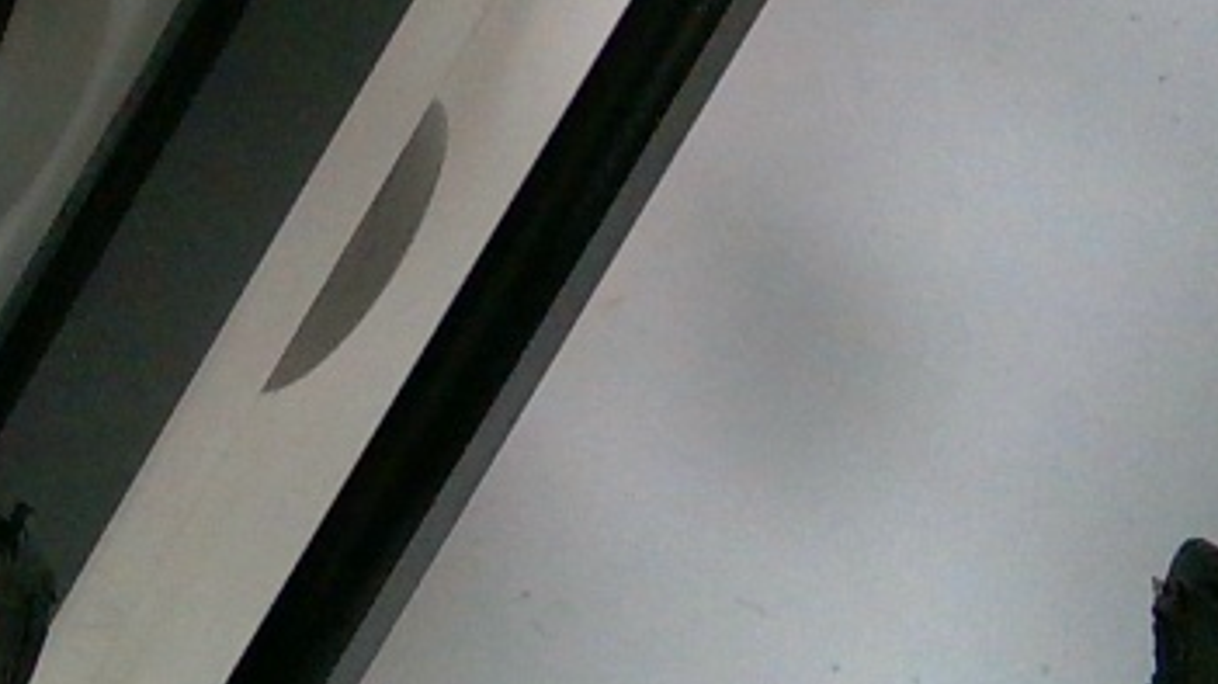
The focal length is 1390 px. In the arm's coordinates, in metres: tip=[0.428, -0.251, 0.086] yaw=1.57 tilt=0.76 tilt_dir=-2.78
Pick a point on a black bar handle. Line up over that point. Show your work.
Black bar handle: at (574, 255)
Spot straight below the gripper: (770, 508)
Gap right in the image ~ 0.001 m
Gap up in the image ~ 0.019 m
Image right, in the arm's axes = (cos(yaw), sin(yaw)) = (cos(1.57), sin(1.57)) = (0.001, 1.000)
Image up, in the arm's axes = (-sin(yaw), cos(yaw)) = (-1.000, 0.001)
Move = gap right * image right + gap up * image up = 0.001 * (0.001, 1.000) + 0.019 * (-1.000, 0.001) = (-0.019, 0.001) m
Goal = tip + move = (0.428, -0.251) + (-0.019, 0.001) = (0.409, -0.250) m
Distance to move = sqrt((-0.019)**2 + 0.001**2) = 0.019 m
Lined up before moving (within 0.02 m)? 0.019 < 0.02, so yes
